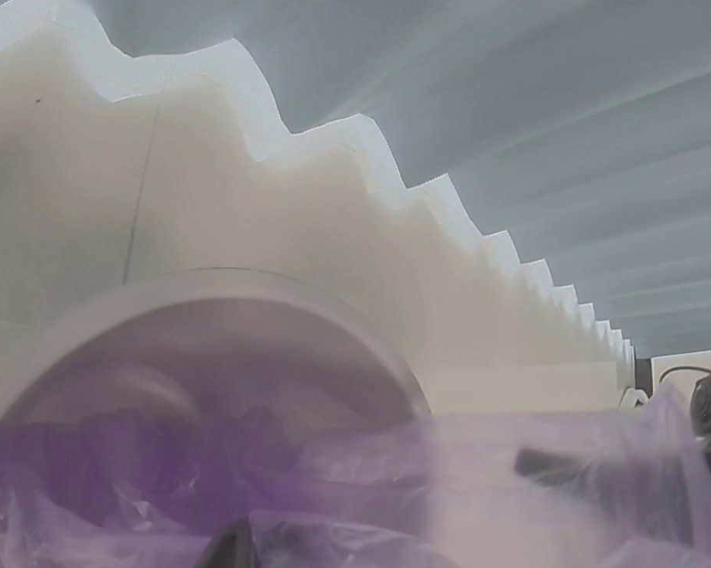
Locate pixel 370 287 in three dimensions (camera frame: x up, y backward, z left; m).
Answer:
(-0.004, -0.568, -0.022)

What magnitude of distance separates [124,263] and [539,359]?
0.92 m

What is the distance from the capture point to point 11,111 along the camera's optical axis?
0.27 meters

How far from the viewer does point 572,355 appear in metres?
1.13

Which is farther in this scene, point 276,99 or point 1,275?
point 276,99

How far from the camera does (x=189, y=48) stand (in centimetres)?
37.1

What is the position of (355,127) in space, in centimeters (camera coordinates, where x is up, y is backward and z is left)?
(23.8, -60.5, -0.6)

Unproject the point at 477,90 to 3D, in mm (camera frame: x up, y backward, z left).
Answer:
(244, -498, -163)

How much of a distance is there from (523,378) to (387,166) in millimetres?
543

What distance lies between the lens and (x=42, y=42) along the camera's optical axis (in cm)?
29.7

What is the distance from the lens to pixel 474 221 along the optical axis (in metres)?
0.76

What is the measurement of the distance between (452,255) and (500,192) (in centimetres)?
14.1

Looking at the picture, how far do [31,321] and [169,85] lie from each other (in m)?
0.30

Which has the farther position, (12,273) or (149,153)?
(149,153)

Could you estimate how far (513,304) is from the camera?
893 millimetres

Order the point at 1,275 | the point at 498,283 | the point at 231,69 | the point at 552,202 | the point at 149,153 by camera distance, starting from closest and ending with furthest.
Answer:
the point at 1,275 < the point at 149,153 < the point at 231,69 < the point at 552,202 < the point at 498,283

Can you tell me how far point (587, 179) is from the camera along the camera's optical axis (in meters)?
0.62

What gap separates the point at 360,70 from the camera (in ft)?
1.26

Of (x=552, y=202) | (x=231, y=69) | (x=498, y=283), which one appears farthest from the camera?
(x=498, y=283)

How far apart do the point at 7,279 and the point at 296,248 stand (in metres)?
0.31

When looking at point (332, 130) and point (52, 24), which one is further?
point (332, 130)

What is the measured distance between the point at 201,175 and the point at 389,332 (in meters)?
0.33

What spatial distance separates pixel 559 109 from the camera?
17.77 inches
